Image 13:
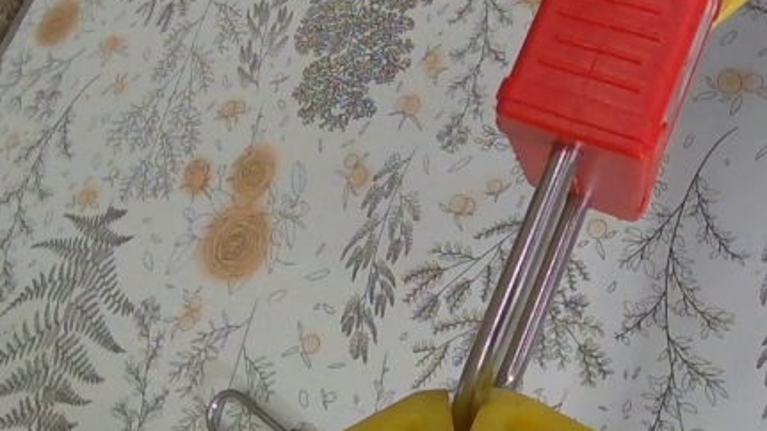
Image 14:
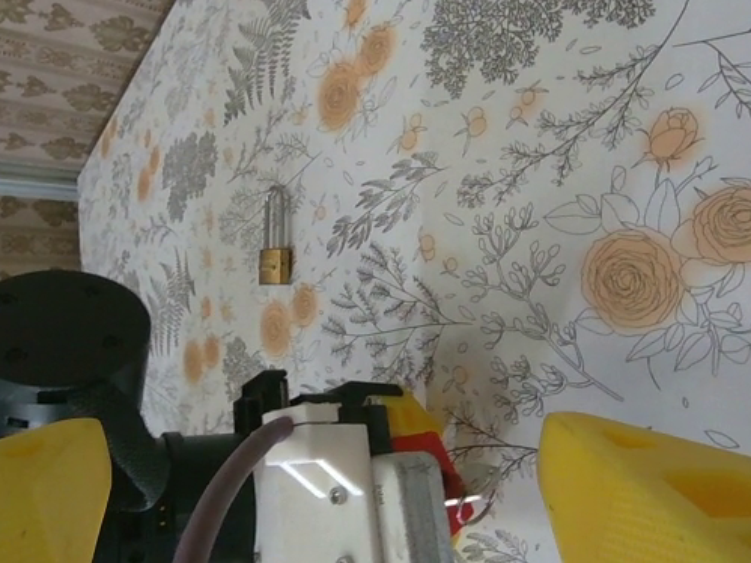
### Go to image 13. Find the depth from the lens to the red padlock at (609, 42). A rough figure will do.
8 centimetres

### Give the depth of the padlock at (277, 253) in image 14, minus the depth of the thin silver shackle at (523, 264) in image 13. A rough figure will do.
33 centimetres

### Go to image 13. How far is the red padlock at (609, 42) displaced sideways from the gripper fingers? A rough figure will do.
2 centimetres to the right

